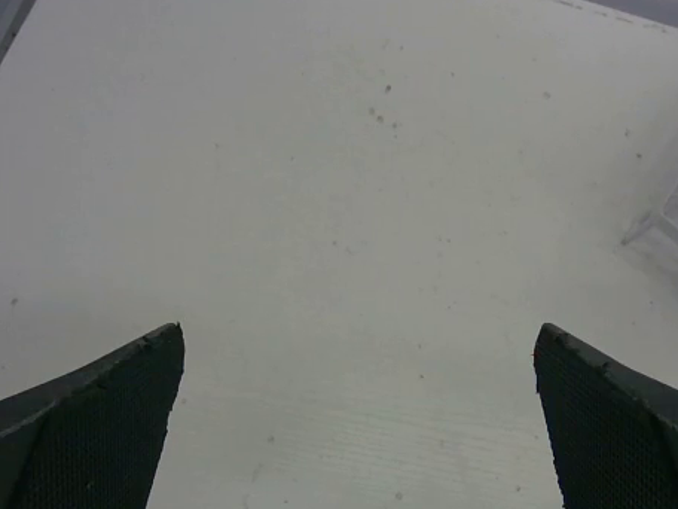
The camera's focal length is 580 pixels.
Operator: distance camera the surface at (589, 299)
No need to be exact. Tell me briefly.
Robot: 47 centimeters from the camera.
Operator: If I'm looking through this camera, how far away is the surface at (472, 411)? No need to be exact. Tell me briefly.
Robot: Depth: 41 centimeters.
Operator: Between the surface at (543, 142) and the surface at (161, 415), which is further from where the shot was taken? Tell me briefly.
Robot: The surface at (543, 142) is more distant.
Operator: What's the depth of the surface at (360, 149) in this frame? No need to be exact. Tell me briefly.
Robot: The surface at (360, 149) sits about 50 centimeters away.
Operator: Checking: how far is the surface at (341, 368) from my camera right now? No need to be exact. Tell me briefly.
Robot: Its depth is about 41 centimeters.
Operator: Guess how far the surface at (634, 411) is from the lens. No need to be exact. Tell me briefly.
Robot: I'd estimate 9 centimeters.
